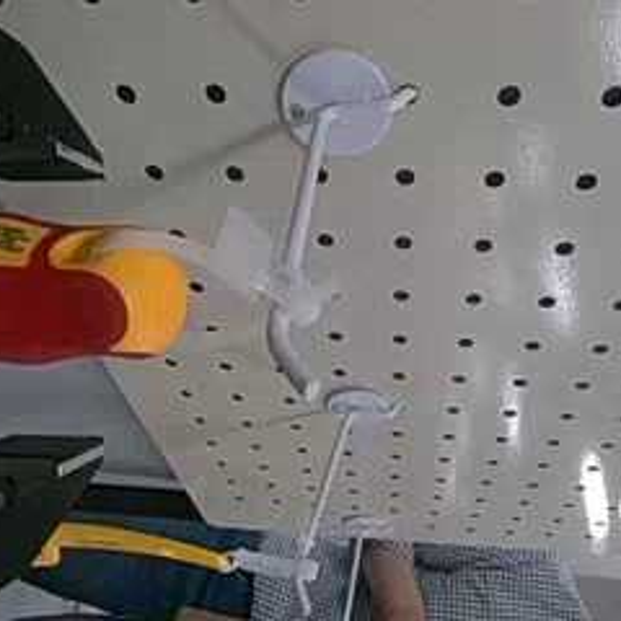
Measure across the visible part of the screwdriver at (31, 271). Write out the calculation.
Real size ~ 2.9 cm
Endpoints: (21, 364), (37, 220)
Apparent size = sqrt((37 - 21)**2 + (364 - 220)**2) = 145 px
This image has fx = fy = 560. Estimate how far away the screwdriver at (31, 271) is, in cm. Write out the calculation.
Distance from the camera = focal length * real size / apparent size = 560 * 2.9 / 145 = 11.2 cm
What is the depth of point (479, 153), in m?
0.175
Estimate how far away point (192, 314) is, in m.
0.254
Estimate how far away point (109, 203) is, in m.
0.208
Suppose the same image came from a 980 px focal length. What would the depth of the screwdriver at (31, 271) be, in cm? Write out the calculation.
Distance from the camera = focal length * real size / apparent size = 980 * 2.9 / 145 = 19.6 cm
